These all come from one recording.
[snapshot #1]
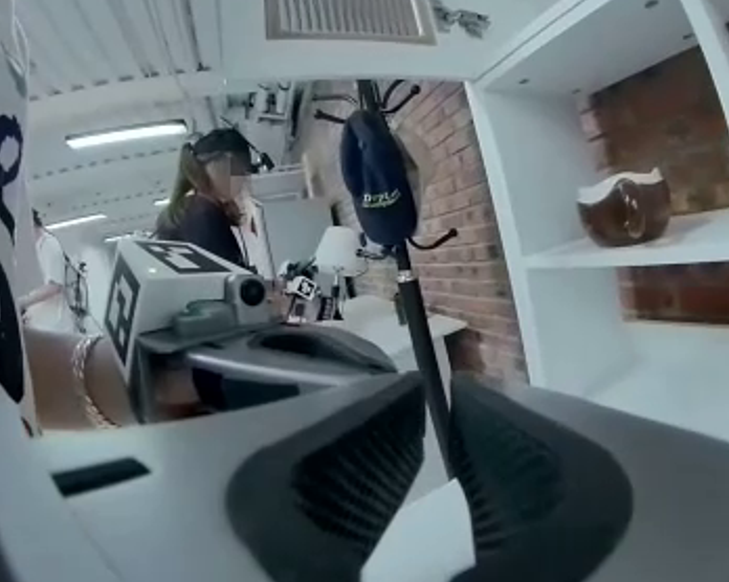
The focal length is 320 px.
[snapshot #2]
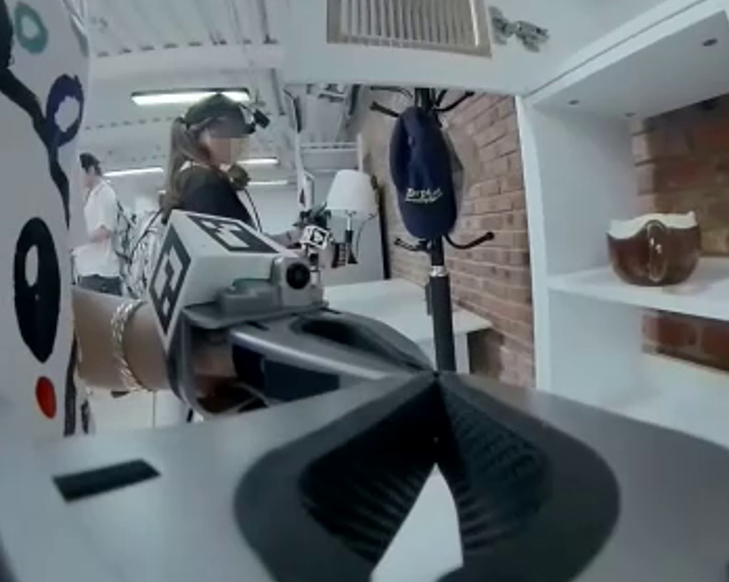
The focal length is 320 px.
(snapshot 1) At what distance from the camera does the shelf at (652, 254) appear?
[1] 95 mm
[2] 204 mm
2
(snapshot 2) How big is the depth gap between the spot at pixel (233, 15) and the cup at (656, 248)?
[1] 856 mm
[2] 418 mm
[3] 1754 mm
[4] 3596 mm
3
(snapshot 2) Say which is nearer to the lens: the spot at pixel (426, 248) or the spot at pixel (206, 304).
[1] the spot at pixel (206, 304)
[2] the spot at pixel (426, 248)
1
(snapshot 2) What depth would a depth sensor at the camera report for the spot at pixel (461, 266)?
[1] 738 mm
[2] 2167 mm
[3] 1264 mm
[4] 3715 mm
3
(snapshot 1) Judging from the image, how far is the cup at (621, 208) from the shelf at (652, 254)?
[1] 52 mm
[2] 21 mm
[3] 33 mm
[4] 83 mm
1
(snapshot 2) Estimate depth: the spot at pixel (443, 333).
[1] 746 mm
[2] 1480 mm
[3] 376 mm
1
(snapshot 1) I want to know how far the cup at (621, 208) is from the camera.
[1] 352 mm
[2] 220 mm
2
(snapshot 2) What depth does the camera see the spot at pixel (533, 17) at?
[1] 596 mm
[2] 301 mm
2
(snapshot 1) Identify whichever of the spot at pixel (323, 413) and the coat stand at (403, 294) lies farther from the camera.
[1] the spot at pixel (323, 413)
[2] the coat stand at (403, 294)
2
